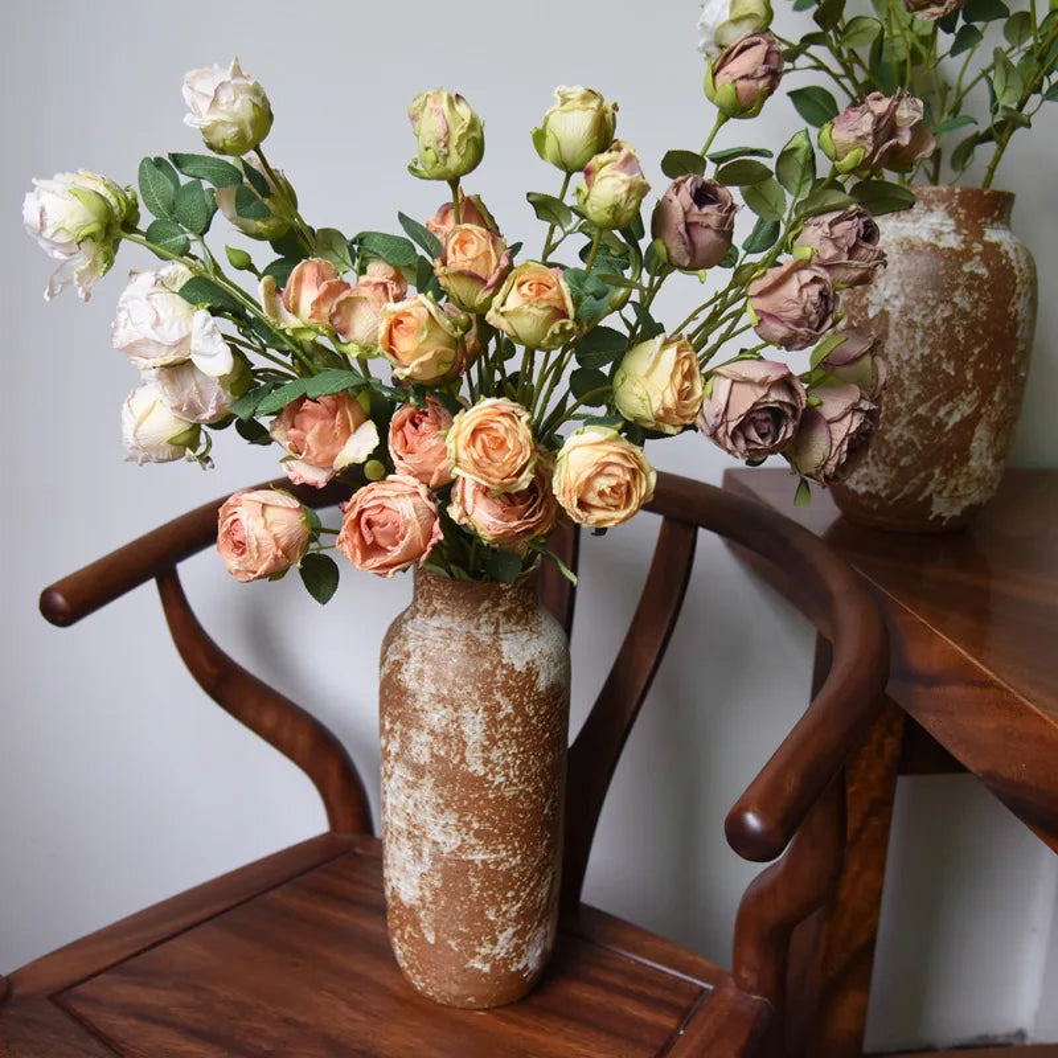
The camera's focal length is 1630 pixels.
Give me the range from the camera to the rose bud near (x=78, y=226). (Unit: mm)
1089
What would the speckled glaze vase near (x=471, y=787) measure tip to tip, in mm?
326
Let's figure out how wide the rose bud near (x=78, y=226) is. (Unit: mm)
75
